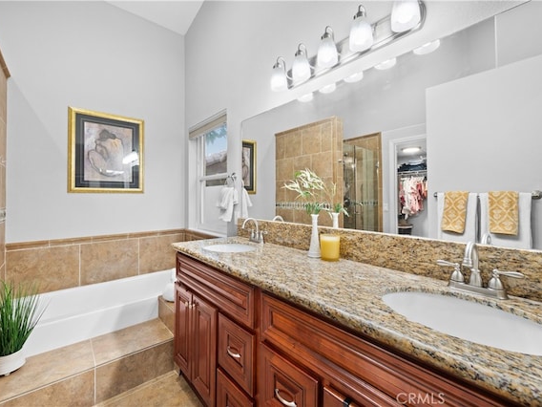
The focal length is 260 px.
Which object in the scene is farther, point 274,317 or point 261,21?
point 261,21

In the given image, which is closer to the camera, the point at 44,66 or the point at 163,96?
the point at 44,66

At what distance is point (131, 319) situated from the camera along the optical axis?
6.87ft

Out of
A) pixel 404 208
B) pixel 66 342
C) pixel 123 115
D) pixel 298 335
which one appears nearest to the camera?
pixel 298 335

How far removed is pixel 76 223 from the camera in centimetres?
238

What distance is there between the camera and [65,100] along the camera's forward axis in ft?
7.56

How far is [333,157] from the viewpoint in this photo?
57.8 inches

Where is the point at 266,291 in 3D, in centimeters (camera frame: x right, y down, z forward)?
(-2, 35, 101)

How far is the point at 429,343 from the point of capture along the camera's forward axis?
56 cm

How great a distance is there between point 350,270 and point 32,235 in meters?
2.62

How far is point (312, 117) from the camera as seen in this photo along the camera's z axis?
5.14 ft

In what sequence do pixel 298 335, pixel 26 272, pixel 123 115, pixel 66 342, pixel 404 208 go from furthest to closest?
pixel 123 115
pixel 26 272
pixel 66 342
pixel 404 208
pixel 298 335

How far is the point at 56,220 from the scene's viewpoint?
228 centimetres

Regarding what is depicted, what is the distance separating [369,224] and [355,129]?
1.62 ft

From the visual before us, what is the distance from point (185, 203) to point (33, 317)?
1637mm

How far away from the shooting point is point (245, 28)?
83.0 inches

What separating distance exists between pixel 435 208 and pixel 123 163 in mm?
2732

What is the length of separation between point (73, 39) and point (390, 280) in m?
3.23

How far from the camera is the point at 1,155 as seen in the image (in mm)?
1884

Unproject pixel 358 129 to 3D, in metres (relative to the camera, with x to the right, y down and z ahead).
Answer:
(0.45, -0.38, 1.34)

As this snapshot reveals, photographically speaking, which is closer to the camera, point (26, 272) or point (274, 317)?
point (274, 317)

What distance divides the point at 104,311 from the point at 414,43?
263cm

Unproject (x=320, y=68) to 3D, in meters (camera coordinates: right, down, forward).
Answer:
(0.28, -0.78, 1.50)
